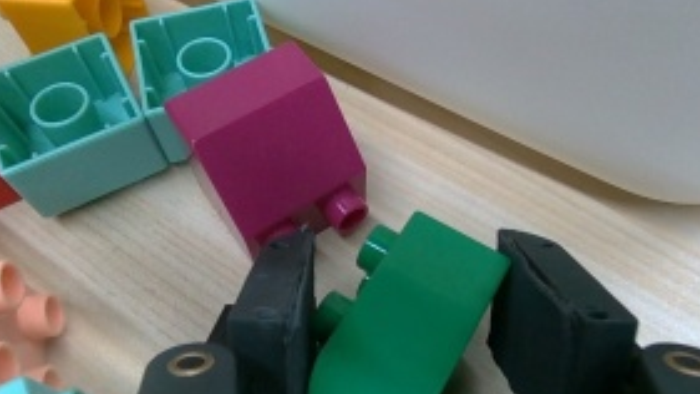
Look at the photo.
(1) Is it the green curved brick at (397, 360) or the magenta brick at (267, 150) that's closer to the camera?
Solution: green curved brick
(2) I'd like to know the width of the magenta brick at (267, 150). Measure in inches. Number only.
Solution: 1.2
